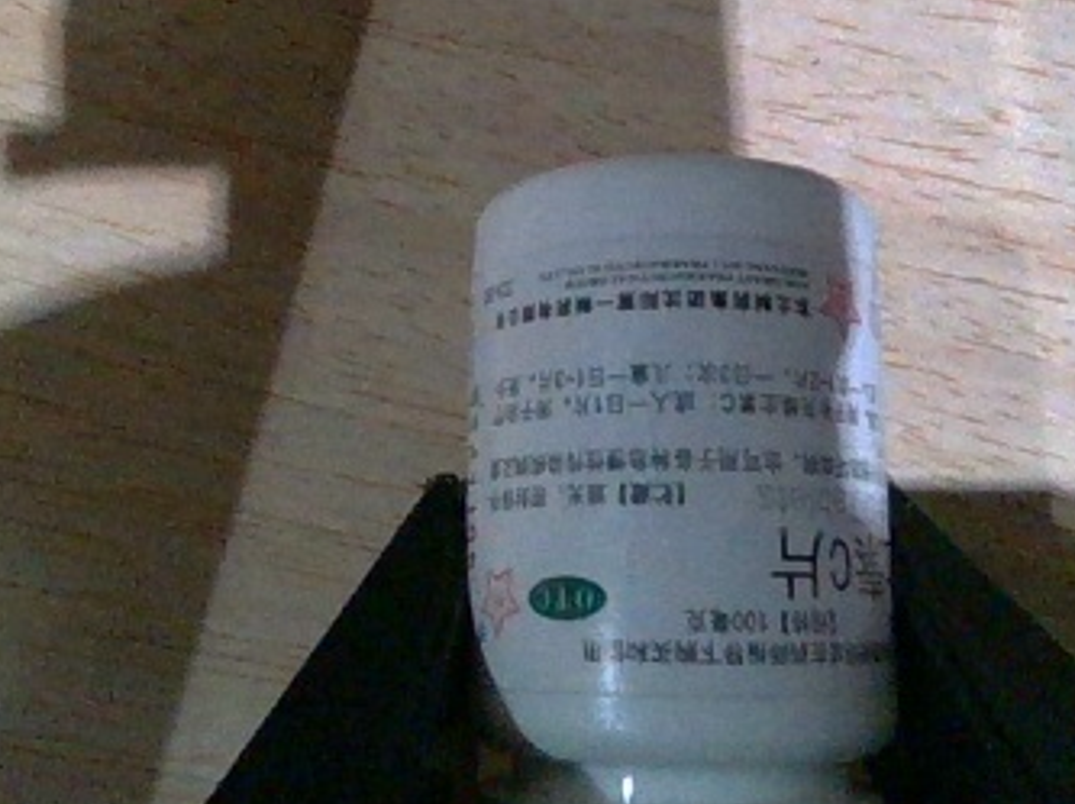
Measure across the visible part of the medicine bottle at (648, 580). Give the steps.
True span ~ 2.7 cm
Endpoints: (473, 584), (886, 575)
Apparent span = sqrt((886 - 473)**2 + (584 - 575)**2) = 413 px
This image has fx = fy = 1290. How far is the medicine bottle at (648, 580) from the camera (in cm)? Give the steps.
Depth = focal length * true span / apparent span = 1290 * 2.7 / 413 = 8.4 cm
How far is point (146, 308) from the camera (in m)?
0.11
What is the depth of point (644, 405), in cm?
8.1
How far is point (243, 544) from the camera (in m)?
0.11
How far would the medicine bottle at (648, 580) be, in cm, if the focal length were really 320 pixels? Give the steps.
Depth = focal length * true span / apparent span = 320 * 2.7 / 413 = 2.1 cm
